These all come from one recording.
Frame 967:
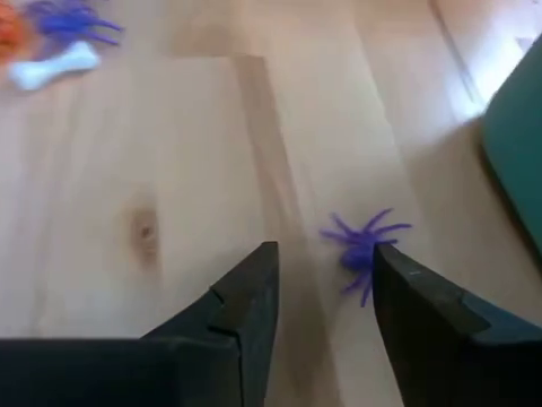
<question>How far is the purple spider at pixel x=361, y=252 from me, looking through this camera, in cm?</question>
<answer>Roughly 11.8 centimetres</answer>
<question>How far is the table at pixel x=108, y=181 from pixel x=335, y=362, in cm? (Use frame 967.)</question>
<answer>Roughly 8.6 centimetres</answer>
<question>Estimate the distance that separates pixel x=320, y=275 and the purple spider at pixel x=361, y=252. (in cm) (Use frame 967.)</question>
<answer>Roughly 1.6 centimetres</answer>
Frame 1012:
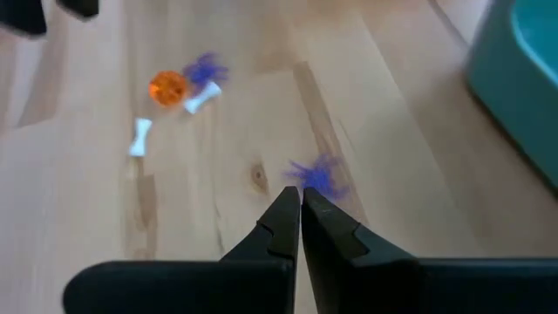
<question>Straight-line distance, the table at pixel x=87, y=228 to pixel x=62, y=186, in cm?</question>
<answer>Roughly 3.6 centimetres</answer>
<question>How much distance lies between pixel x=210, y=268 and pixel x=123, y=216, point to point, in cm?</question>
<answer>Roughly 14.9 centimetres</answer>
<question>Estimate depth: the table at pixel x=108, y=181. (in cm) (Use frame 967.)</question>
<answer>Roughly 11.5 centimetres</answer>
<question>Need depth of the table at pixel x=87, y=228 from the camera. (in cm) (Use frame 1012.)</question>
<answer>Roughly 16.0 centimetres</answer>
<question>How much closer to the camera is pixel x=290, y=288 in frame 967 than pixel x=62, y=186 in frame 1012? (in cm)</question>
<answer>6.3 centimetres</answer>
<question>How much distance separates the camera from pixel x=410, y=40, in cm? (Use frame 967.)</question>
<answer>Roughly 16.3 centimetres</answer>
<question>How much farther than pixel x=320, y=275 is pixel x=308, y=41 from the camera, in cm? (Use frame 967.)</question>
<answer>Roughly 3.9 centimetres</answer>
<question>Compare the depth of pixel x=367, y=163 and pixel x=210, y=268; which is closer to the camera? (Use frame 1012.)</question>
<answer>Pixel x=210, y=268</answer>
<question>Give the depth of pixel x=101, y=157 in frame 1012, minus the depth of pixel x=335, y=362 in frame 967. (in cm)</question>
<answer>7.4 centimetres</answer>
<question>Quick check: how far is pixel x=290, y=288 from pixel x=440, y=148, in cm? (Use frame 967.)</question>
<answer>Roughly 8.3 centimetres</answer>
